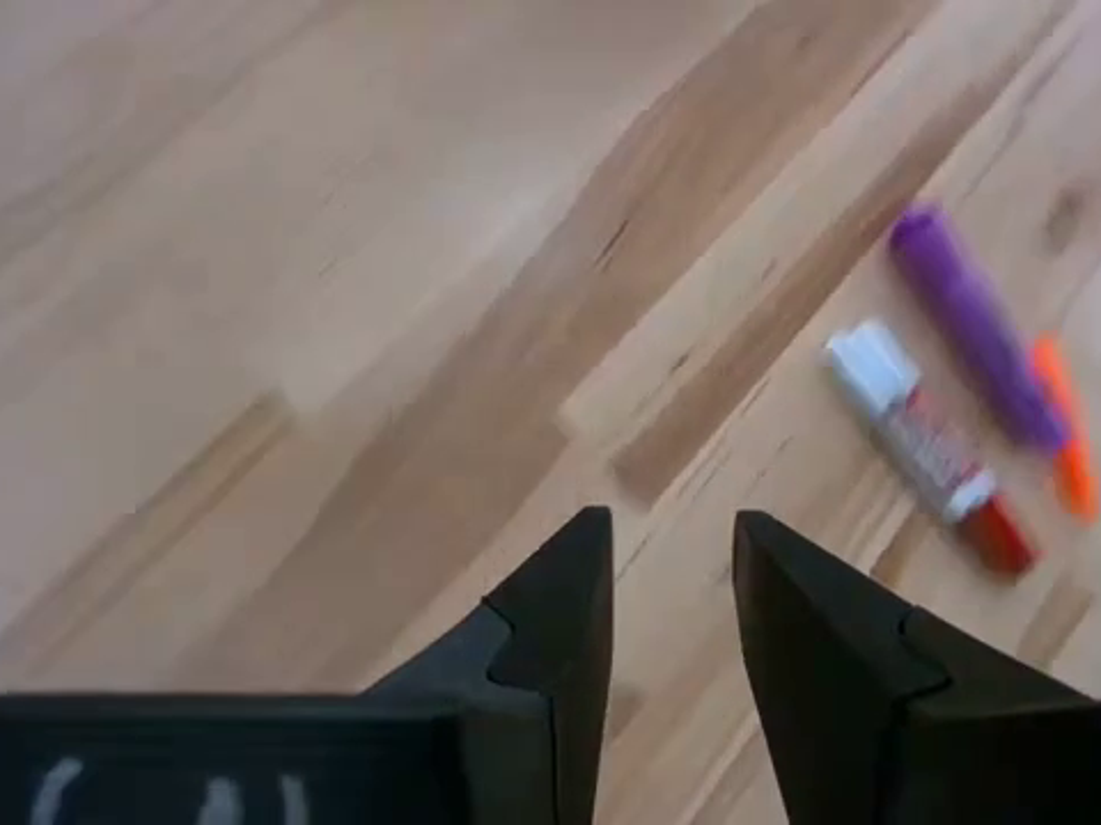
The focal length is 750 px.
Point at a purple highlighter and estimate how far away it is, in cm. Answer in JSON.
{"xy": [950, 285], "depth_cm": 26.5}
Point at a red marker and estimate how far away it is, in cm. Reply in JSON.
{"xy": [950, 482], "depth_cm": 28.1}
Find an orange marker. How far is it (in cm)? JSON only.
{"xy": [1074, 457], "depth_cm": 31.8}
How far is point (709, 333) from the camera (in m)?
0.23
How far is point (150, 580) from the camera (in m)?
0.16
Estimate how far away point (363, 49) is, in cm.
17.8
